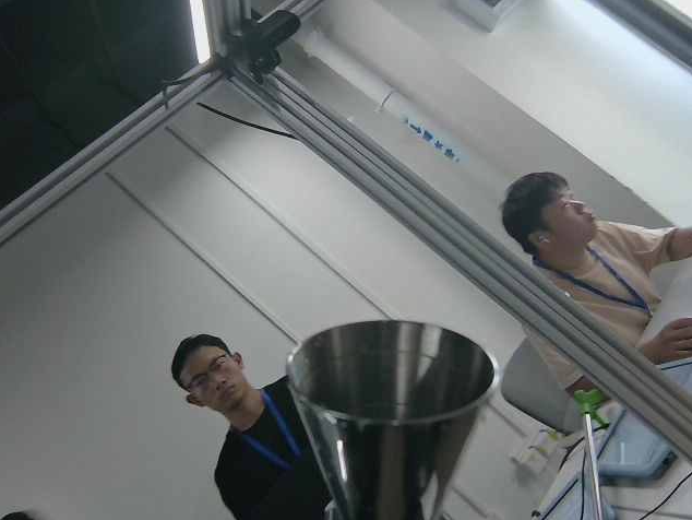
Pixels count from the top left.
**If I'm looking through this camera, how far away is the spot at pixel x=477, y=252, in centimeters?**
60.5 cm

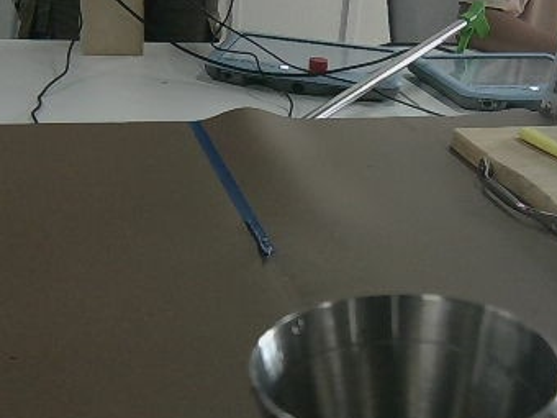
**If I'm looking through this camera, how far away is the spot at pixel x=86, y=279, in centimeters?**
43.4 cm

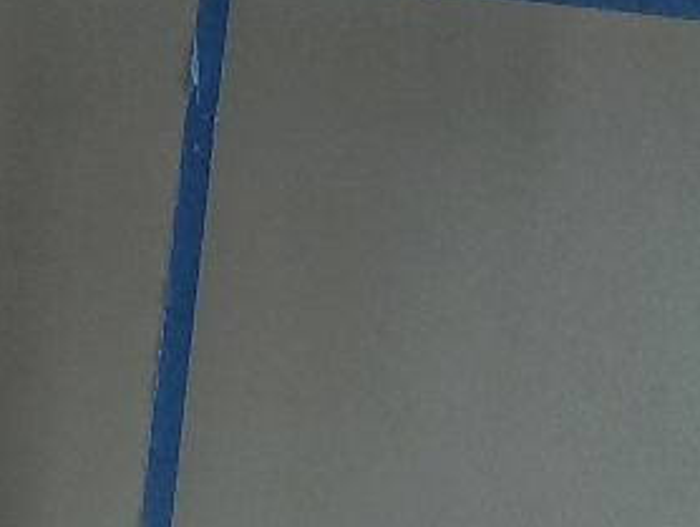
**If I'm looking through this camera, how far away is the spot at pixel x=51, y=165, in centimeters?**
36.8 cm

